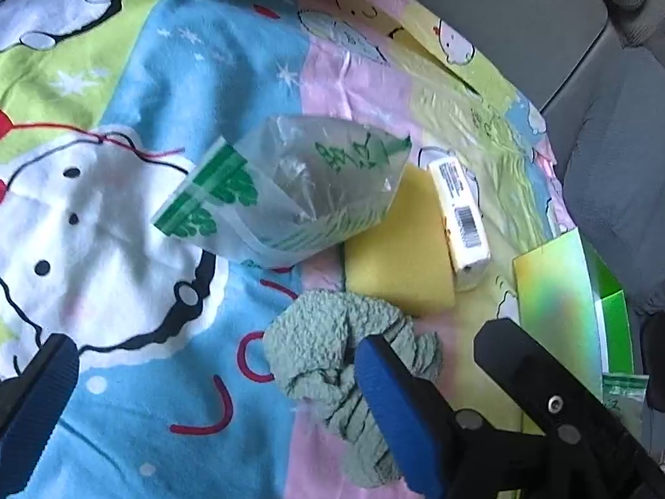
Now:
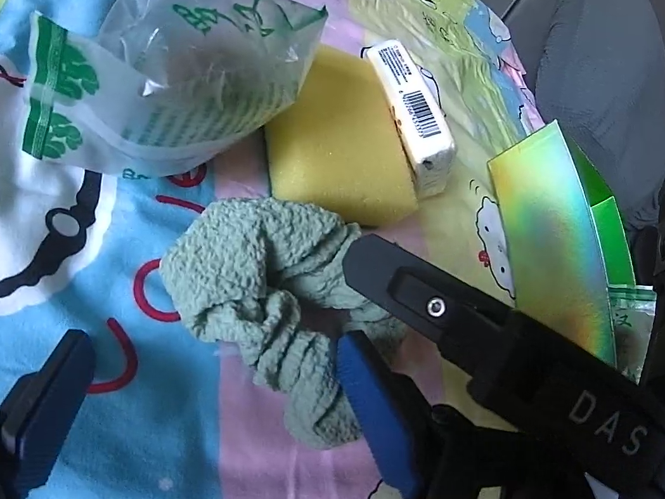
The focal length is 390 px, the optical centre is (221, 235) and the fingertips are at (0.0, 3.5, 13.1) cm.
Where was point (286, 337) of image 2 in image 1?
[356, 398]
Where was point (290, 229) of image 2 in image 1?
[366, 318]
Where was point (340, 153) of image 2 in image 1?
[404, 259]
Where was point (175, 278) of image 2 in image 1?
[276, 347]
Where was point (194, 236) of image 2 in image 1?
[292, 316]
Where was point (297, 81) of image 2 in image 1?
[386, 206]
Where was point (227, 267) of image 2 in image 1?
[319, 343]
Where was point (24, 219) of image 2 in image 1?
[156, 287]
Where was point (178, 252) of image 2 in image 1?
[279, 328]
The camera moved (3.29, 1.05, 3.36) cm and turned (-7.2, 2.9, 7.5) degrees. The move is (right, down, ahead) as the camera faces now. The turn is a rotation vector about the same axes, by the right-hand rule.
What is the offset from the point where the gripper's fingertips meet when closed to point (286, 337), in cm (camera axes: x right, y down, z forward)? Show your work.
Match in image 1: (356, 398)
Lens distortion: too large to triangulate
Estimated depth ≈ 11.3 cm
Right of the camera = (x - centre x) · depth / focal length = (286 - 221) · 11.3 / 390 = 1.9 cm
Down from the camera = (y - centre y) · depth / focal length = (337 - 235) · 11.3 / 390 = 3.0 cm
Offset = (right, down, depth) - fingertips = (1.9, 3.0, 11.3) - (0.0, 3.5, 13.1) = (1.9, -0.5, -1.8) cm
Between the fingers? yes
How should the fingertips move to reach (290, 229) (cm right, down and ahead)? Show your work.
Match in image 1: (366, 318)
Lens distortion: too large to triangulate
Estimated depth ≈ 12.4 cm
Right of the camera = (x - centre x) · depth / focal length = (290 - 221) · 12.4 / 390 = 2.2 cm
Down from the camera = (y - centre y) · depth / focal length = (229 - 235) · 12.4 / 390 = -0.2 cm
Offset = (right, down, depth) - fingertips = (2.2, -0.2, 12.4) - (0.0, 3.5, 13.1) = (2.2, -3.7, -0.7) cm
Between the fingers? no
